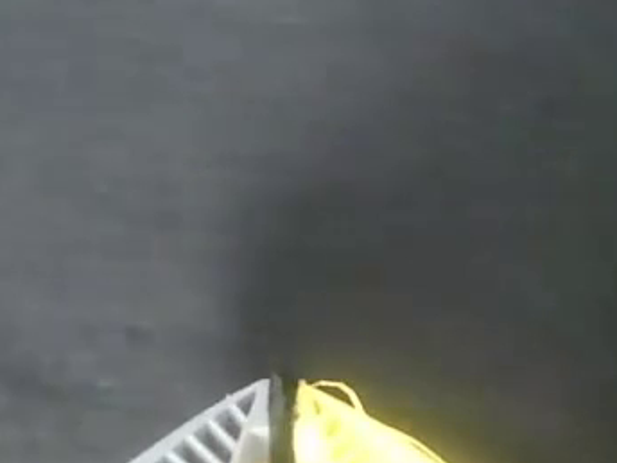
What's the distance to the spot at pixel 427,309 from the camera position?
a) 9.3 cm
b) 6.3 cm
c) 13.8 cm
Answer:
c
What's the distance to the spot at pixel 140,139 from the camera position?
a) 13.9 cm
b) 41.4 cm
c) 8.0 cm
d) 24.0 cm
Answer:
a
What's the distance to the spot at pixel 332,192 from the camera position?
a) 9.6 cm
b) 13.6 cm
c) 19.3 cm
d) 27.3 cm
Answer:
b
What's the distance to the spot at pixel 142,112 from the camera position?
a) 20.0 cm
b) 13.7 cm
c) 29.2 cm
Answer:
b
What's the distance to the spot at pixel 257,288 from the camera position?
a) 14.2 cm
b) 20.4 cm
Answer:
a
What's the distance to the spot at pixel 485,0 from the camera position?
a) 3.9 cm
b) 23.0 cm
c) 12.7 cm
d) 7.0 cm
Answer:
c
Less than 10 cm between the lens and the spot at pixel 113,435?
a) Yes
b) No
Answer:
b
